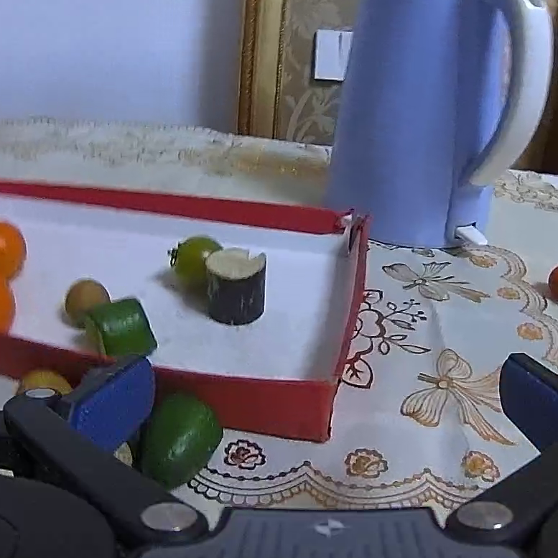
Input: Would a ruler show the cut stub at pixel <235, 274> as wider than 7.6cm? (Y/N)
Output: N
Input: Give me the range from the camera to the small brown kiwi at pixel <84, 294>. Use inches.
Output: Estimated at 11.0in.
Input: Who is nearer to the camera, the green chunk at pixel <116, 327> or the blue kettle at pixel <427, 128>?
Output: The green chunk is nearer the lens.
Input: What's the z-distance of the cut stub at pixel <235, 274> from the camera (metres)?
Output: The cut stub at pixel <235, 274> sits about 0.292m away.
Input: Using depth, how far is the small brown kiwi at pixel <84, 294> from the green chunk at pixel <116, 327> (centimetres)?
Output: About 4.7cm, straight-line.
